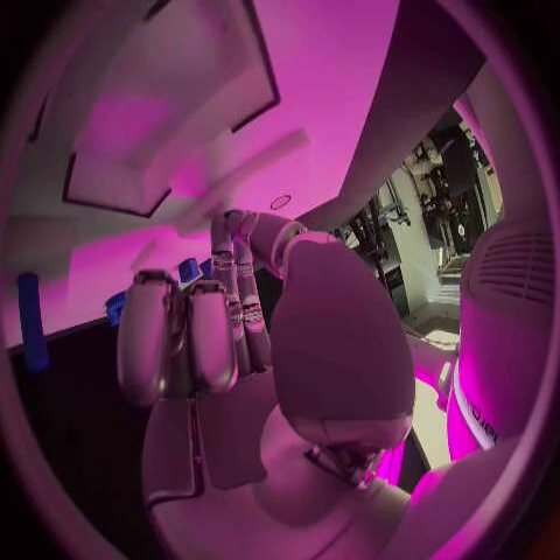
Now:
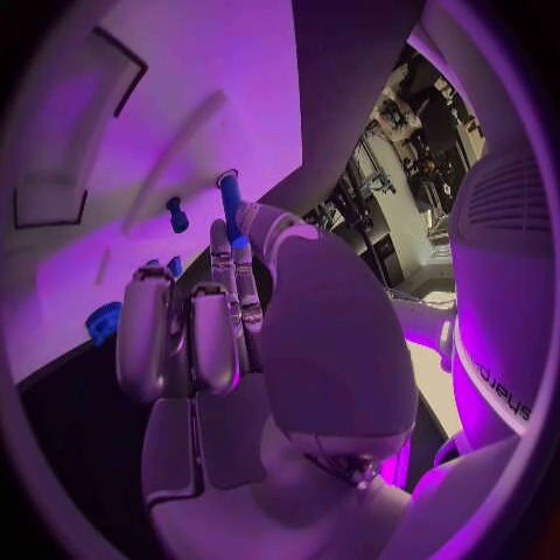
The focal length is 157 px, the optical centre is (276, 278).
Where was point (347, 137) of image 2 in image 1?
[380, 176]
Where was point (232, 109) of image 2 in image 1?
[306, 145]
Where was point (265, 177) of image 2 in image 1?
[306, 202]
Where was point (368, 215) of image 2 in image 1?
[384, 247]
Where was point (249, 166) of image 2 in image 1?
[299, 192]
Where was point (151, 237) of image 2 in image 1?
[198, 237]
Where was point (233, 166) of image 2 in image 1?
[289, 192]
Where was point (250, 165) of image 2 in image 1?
[300, 191]
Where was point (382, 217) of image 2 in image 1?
[395, 248]
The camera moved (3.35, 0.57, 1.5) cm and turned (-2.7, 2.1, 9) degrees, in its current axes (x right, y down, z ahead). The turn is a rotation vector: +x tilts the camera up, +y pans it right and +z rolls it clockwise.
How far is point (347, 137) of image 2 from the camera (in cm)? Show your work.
In image 1: (380, 176)
Lens distortion: too large to triangulate
Estimated depth ≈ 20.6 cm
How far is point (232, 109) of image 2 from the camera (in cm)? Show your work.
In image 1: (306, 145)
Lens distortion: too large to triangulate
Estimated depth ≈ 7.6 cm
